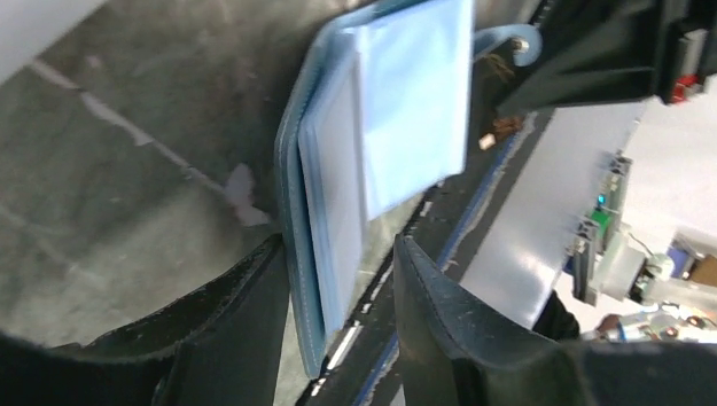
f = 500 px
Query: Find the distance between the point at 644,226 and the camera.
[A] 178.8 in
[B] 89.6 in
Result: B
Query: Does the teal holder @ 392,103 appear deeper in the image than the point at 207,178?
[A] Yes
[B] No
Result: A
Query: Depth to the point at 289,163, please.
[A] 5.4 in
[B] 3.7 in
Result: A
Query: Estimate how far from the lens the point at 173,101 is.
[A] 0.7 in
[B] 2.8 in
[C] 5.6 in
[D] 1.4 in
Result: C
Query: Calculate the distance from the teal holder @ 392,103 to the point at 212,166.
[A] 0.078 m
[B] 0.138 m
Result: A
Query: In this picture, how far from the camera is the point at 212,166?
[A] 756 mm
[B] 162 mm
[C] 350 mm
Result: B
